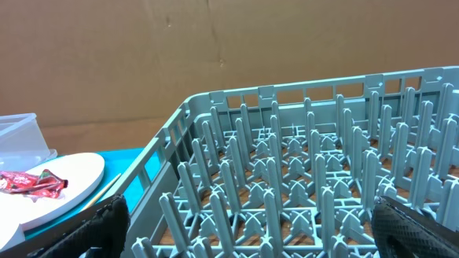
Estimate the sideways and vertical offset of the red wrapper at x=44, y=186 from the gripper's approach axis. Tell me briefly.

Move 311mm left and 185mm down.

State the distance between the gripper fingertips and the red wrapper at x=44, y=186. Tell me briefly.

428mm.

